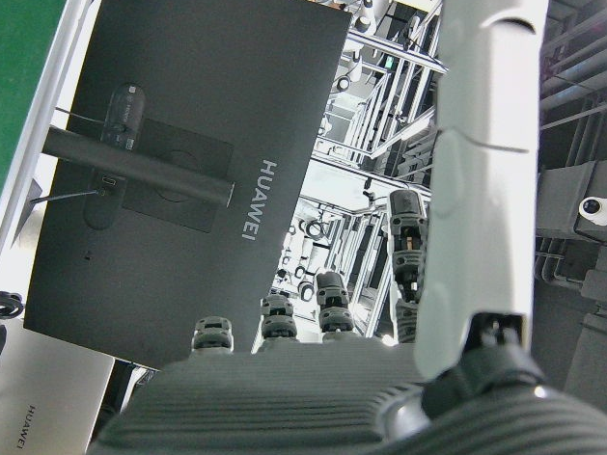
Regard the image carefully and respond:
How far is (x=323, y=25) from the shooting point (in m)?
0.570

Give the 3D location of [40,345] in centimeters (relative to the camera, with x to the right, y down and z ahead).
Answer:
(-40.8, 18.3, 69.2)

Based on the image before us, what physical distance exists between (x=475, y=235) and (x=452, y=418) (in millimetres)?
29

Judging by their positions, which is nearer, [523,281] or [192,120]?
[523,281]

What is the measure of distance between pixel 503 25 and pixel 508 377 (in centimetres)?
6.1

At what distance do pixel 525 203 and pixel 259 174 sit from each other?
51.3cm

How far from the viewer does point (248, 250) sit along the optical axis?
58.8 centimetres

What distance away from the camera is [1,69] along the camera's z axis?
189 millimetres

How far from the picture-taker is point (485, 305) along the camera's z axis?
7.3 centimetres

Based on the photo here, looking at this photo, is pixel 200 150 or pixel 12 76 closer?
pixel 12 76

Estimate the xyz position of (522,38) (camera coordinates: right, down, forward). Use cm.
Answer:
(4.0, -3.4, 8.1)

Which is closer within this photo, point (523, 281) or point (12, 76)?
point (523, 281)

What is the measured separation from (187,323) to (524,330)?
569mm

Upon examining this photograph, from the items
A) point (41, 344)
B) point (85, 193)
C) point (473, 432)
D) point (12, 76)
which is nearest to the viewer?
point (473, 432)

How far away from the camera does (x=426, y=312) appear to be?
0.082m

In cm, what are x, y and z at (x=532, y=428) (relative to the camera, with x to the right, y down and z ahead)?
(3.2, 2.8, 6.2)

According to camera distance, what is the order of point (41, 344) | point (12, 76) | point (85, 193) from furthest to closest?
1. point (41, 344)
2. point (85, 193)
3. point (12, 76)

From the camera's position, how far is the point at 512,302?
0.073 meters

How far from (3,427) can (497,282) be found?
2.849ft

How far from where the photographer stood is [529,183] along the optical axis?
0.077 m

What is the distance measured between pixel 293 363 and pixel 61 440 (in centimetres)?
78.4

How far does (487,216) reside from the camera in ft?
0.247

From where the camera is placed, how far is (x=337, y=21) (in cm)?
57.1
